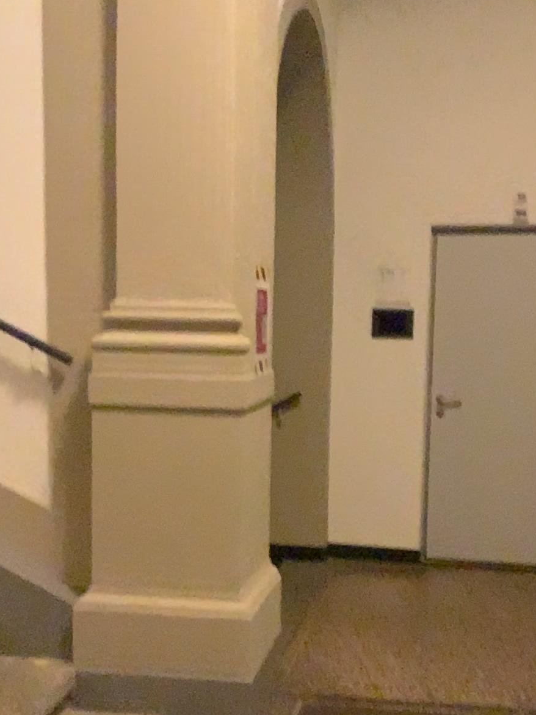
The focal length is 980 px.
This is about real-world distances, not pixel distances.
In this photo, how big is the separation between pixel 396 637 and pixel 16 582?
69.2 inches

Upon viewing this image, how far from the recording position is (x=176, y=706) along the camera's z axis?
3.21 meters

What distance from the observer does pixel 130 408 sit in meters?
3.25

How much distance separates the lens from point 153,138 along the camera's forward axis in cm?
328

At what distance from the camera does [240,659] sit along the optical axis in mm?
3222

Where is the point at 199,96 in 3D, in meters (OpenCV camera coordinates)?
(-0.22, -0.84, 3.23)

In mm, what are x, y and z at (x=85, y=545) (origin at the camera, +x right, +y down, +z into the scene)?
(-646, 665, 3447)

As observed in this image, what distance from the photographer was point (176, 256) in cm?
326

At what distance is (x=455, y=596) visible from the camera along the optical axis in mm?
4816

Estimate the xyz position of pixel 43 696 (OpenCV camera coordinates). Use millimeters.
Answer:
(-722, 1091, 3119)

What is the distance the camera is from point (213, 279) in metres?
3.23

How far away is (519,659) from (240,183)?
7.67 ft

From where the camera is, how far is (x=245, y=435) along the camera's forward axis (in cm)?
319

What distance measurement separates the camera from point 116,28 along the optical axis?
3295 millimetres
